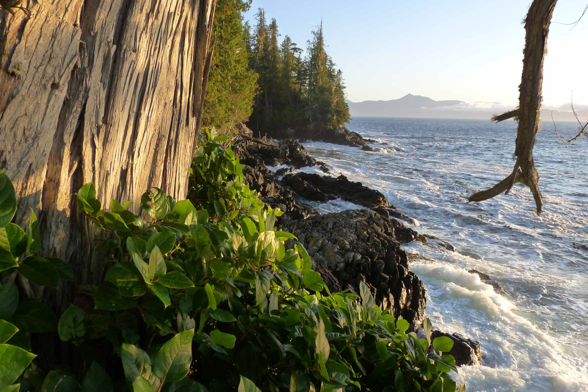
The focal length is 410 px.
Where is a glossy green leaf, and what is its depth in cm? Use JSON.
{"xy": [174, 357], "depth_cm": 54.5}
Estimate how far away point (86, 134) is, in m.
0.648
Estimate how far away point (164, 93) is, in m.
0.725
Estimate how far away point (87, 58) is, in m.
0.645
